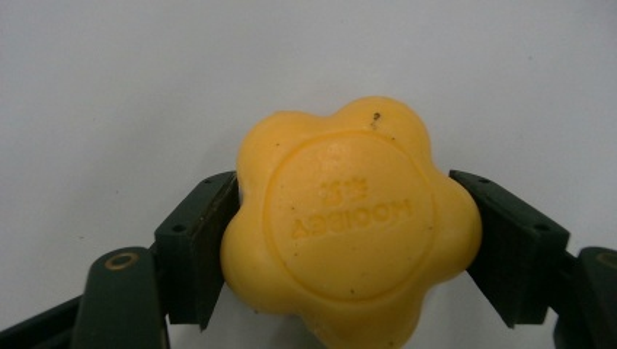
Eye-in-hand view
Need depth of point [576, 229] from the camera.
about 10.2 centimeters
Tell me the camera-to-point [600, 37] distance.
about 11.5 centimeters
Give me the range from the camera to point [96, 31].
about 12.2 centimeters
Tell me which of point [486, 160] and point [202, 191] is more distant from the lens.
point [486, 160]
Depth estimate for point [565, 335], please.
about 6.3 centimeters
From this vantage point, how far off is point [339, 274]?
about 6.2 centimeters
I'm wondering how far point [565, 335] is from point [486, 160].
about 5.8 centimeters
